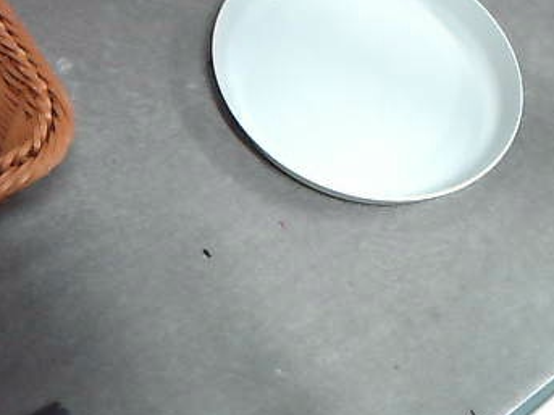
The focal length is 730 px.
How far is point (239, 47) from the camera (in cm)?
42.5
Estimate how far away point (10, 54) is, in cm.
32.7
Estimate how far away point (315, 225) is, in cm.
39.3
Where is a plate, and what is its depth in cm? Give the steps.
Location: (370, 76)
Endpoints: (224, 3), (510, 146)
Apparent size = sqrt((510 - 224)^2 + (146 - 3)^2) = 320 px
Physical size: about 18.6 cm
Distance = focal length * physical size / apparent size = 730 * 18.6 / 320 = 42.4 cm
